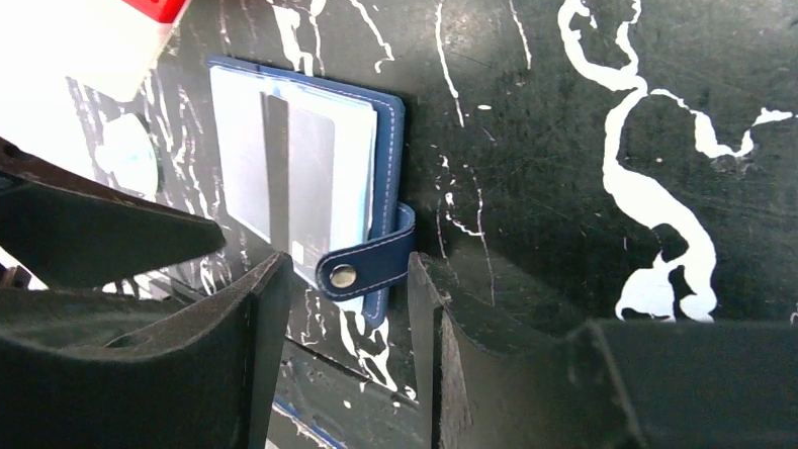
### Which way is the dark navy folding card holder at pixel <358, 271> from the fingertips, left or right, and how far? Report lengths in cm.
0.4 cm to the right

